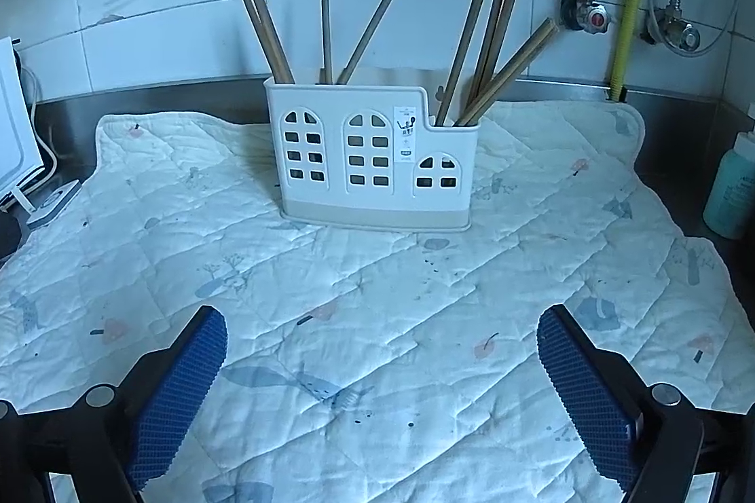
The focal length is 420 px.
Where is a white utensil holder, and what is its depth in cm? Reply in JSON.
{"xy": [363, 159], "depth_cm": 37.3}
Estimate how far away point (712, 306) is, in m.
0.271
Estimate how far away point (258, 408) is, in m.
0.234
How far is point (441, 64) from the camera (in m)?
0.498
